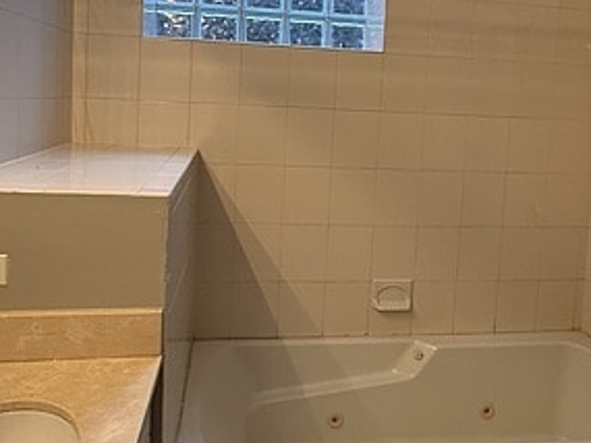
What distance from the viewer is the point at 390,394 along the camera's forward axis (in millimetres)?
2379

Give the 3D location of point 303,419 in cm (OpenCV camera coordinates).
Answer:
(4, 73, 234)

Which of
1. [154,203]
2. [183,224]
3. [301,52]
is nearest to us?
[154,203]

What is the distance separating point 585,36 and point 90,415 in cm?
224

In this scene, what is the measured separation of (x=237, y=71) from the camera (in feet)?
7.08

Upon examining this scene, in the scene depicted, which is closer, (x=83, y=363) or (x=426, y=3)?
(x=83, y=363)

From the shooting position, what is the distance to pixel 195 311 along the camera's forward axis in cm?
235

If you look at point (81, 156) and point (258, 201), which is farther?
point (258, 201)

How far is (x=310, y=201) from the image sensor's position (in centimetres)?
230

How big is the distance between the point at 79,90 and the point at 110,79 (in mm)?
120

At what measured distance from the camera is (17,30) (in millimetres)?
1615

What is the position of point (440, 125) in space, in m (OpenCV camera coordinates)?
(0.60, -0.40, 2.27)

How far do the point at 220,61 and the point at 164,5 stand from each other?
1.09 feet

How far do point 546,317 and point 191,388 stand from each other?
150 cm

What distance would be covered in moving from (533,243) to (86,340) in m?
1.83

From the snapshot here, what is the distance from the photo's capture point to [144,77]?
2.15 metres

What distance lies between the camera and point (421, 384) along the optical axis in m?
2.38

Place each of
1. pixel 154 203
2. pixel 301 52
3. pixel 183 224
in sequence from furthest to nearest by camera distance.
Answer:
pixel 301 52 → pixel 183 224 → pixel 154 203

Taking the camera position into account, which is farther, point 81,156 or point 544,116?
point 544,116

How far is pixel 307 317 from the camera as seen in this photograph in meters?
2.40

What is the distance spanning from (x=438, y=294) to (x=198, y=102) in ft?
4.12

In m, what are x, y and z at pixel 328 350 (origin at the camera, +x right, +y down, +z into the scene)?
(0.14, 0.49, 2.38)

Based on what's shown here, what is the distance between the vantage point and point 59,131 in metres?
2.07
